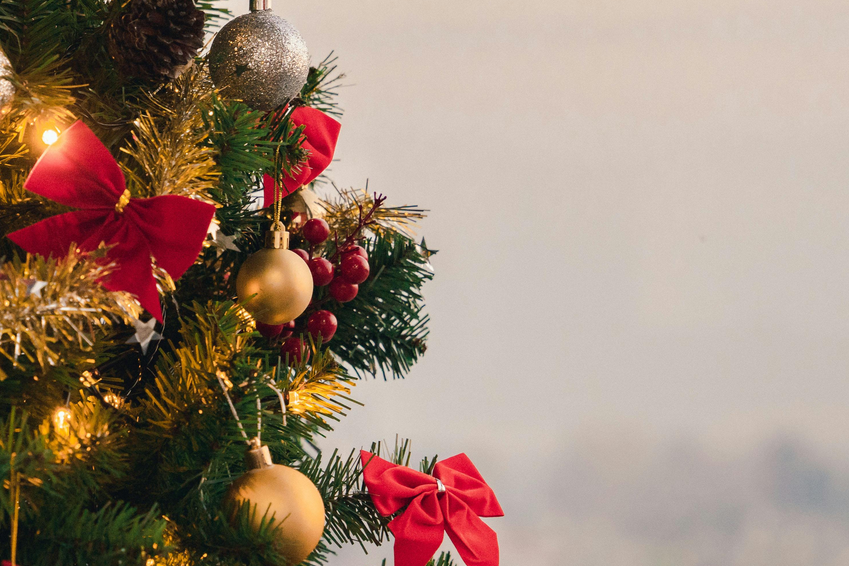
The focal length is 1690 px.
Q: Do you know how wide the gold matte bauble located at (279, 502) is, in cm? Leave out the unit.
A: 3.5
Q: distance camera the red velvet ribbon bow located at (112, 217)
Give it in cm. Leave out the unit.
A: 78.9
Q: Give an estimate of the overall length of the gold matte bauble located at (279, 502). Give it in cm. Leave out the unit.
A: 5.7
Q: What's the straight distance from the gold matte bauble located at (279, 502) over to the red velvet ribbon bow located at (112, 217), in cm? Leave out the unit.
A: 16.3
